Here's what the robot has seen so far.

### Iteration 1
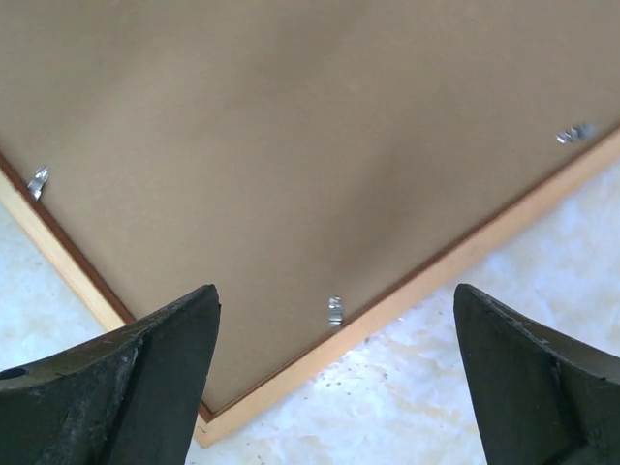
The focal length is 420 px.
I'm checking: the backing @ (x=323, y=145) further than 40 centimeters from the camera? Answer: No
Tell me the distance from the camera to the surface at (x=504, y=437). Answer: 9.8 centimeters
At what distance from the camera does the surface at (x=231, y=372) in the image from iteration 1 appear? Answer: 29.2 centimeters

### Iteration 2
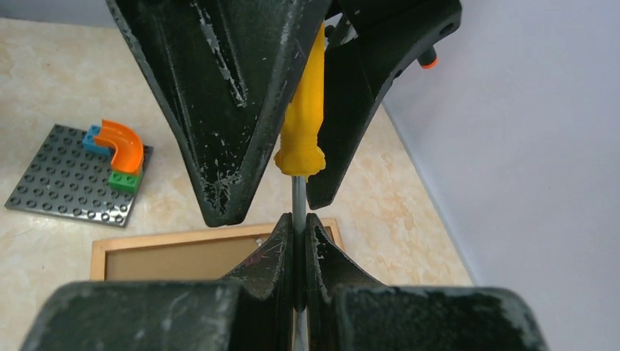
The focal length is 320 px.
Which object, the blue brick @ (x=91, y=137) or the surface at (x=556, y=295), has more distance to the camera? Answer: The surface at (x=556, y=295)

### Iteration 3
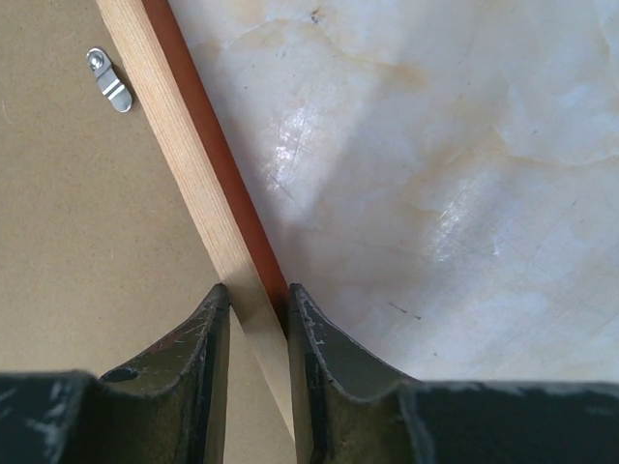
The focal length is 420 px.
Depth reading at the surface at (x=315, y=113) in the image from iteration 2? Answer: 10.8 centimeters
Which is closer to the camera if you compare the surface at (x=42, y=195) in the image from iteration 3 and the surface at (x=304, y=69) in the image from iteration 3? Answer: The surface at (x=304, y=69) in the image from iteration 3

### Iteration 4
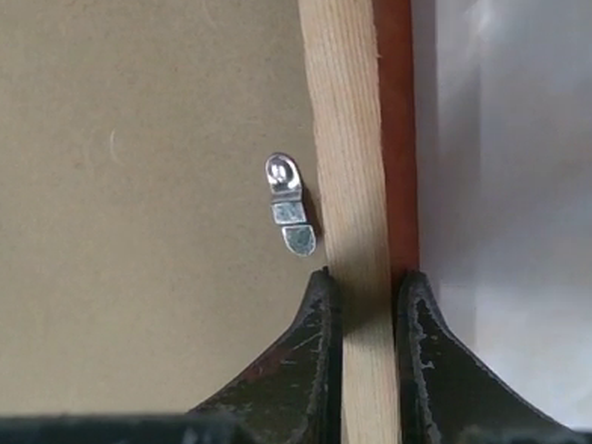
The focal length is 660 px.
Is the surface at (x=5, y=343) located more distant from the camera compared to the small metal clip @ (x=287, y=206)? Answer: Yes
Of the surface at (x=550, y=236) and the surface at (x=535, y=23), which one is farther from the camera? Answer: The surface at (x=550, y=236)
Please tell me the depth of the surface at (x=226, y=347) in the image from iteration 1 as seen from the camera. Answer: 29.0 centimeters
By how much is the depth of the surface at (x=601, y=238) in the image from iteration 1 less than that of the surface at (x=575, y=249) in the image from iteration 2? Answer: 19.3 centimeters
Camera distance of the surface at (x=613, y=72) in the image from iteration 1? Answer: 24.6 centimeters
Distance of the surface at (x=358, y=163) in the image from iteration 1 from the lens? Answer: 27.1 centimeters
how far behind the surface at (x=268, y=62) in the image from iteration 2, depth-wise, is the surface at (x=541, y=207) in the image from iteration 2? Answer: 40.9 centimeters
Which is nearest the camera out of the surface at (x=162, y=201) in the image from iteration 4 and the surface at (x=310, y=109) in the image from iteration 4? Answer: The surface at (x=310, y=109) in the image from iteration 4
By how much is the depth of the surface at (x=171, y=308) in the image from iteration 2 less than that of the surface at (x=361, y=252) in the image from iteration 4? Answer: 9.7 centimeters
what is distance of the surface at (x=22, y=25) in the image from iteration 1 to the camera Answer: 28.1 centimeters
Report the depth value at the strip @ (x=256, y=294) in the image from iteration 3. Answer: 13.6 centimeters
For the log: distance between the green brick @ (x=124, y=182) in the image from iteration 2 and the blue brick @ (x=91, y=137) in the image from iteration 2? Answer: 7.8 centimeters
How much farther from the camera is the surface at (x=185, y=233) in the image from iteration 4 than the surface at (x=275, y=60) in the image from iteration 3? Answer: 5.0 centimeters
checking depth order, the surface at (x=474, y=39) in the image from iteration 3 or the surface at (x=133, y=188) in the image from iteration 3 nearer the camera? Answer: The surface at (x=474, y=39) in the image from iteration 3
